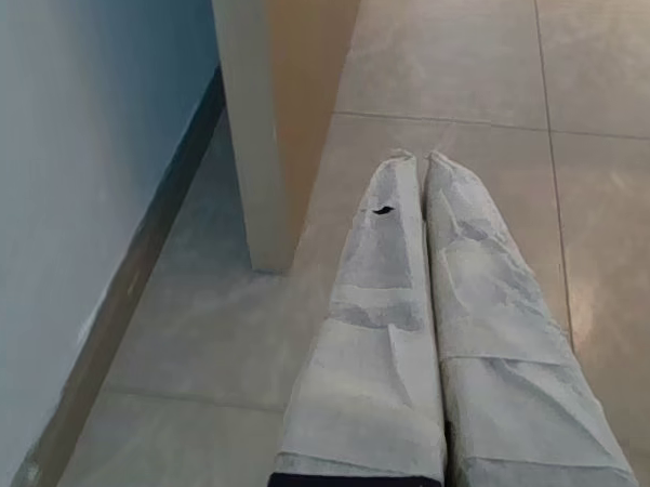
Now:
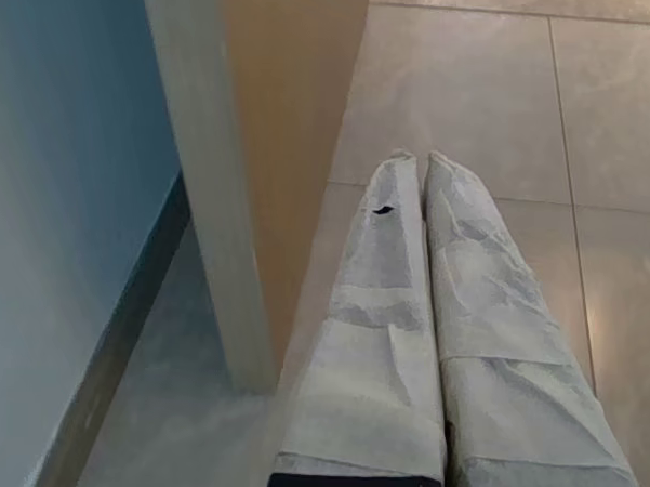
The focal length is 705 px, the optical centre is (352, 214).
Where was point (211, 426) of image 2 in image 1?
[234, 298]
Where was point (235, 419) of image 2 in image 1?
[255, 292]
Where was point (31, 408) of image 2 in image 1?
[88, 262]
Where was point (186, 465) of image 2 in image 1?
[214, 327]
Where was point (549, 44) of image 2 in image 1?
[533, 1]
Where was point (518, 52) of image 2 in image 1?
[504, 7]
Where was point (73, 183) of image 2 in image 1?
[121, 79]
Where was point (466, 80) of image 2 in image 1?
[457, 30]
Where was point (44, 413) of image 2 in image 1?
[98, 271]
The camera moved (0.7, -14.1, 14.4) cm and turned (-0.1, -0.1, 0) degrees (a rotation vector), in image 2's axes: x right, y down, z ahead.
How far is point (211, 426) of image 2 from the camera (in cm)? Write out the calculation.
Match in image 1: (234, 298)
Lens distortion: small
Corrected for the turn = (234, 298) rotated by (0.1, 0.1, 0) degrees = (235, 297)
Disparity in y = 297 - 426 = -129 px
Pixels from centre = 297 - 214 = 83 px
Depth = (focal length * move down - pixels from centre * move ahead) / disparity = (705 * (-14.1) - 83 * 14.4) / (-129) = (-9940.5 - 1195.2) / (-129) = -11135.7 / (-129) = 86.3 cm
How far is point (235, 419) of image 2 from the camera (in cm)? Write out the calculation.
Match in image 1: (255, 292)
Lens distortion: small
Corrected for the turn = (255, 292) rotated by (0.1, 0.1, 0) degrees = (256, 291)
Disparity in y = 291 - 419 = -128 px
Pixels from centre = 291 - 214 = 77 px
Depth = (focal length * move down - pixels from centre * move ahead) / disparity = (705 * (-14.1) - 77 * 14.4) / (-128) = (-9940.5 - 1108.8) / (-128) = -11049.3 / (-128) = 86.3 cm
